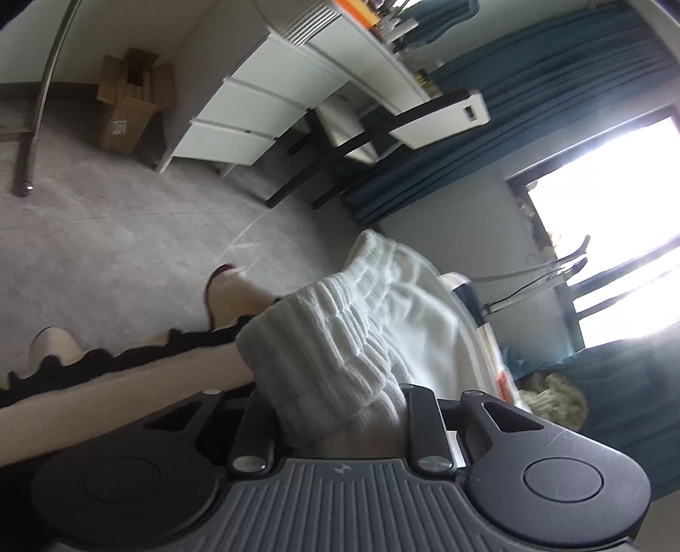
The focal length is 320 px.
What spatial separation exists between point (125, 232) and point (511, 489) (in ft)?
3.46

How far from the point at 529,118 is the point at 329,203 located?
1.26 metres

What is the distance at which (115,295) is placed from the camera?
72.1cm

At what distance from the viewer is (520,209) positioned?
60.63 inches

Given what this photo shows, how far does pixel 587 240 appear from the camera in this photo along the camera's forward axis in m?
1.18

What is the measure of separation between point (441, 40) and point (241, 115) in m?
1.19

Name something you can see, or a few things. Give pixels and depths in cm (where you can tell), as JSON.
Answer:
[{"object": "ribbed elastic waistband", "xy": [335, 339]}, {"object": "white dresser", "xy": [264, 106], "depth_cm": 86.6}]

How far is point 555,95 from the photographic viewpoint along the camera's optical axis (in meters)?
1.20

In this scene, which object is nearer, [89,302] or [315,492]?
[315,492]

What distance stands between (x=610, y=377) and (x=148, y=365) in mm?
2013

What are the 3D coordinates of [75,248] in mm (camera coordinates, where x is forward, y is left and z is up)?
(647, 758, 134)

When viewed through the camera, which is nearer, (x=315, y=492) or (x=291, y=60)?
(x=315, y=492)

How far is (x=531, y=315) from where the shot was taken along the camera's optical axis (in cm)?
156.6

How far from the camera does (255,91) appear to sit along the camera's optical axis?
783 mm

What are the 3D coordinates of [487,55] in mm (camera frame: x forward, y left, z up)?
(1319, -845, 1417)

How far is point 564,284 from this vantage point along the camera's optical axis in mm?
1558

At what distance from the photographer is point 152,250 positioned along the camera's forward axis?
2.807 ft

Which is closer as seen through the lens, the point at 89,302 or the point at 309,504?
the point at 309,504
